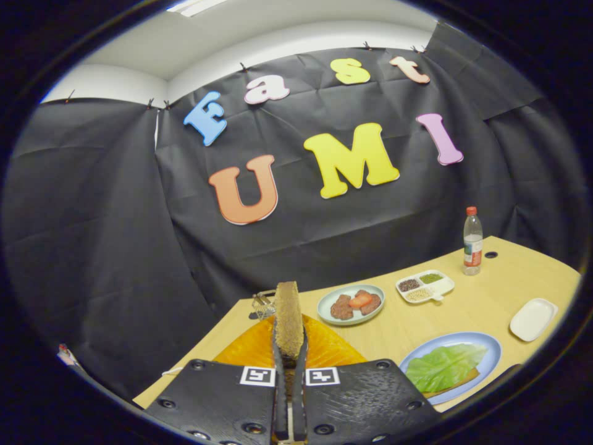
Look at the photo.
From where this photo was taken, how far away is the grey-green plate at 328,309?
53.6 cm
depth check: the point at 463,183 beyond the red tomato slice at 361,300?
Yes
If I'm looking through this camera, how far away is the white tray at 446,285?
41.6 cm
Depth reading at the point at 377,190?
77.8 cm
